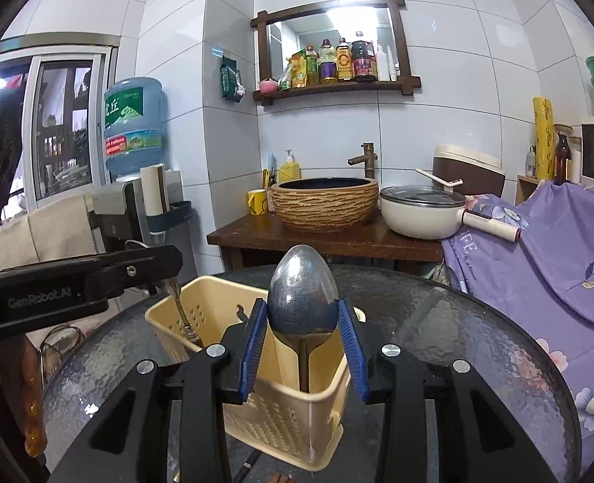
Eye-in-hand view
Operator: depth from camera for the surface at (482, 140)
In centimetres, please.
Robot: About 76.3 centimetres
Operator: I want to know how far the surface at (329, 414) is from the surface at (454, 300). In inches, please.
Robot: About 14.7 inches
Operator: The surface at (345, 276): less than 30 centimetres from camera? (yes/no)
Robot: No
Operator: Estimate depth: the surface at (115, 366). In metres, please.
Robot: About 0.256 metres
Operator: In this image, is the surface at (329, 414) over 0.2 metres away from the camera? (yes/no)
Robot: No
